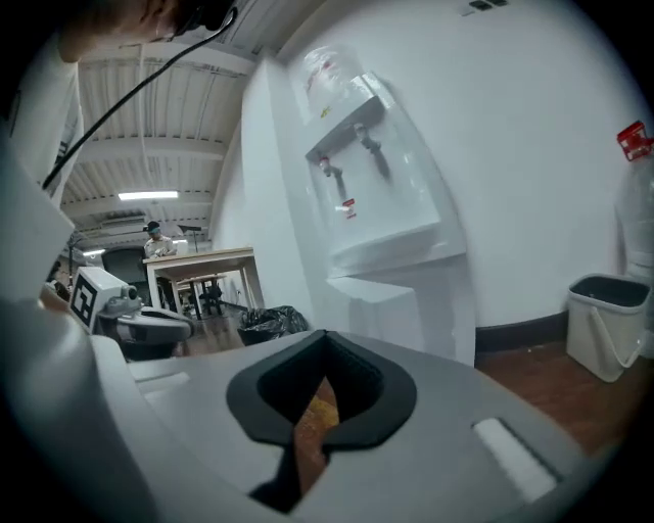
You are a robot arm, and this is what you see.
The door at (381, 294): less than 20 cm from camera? Nope.
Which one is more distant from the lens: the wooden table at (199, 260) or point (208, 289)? point (208, 289)
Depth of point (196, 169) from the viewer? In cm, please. 248.6
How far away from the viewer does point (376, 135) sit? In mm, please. 264
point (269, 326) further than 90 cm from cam Nope.
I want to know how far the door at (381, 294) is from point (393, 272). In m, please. 0.063
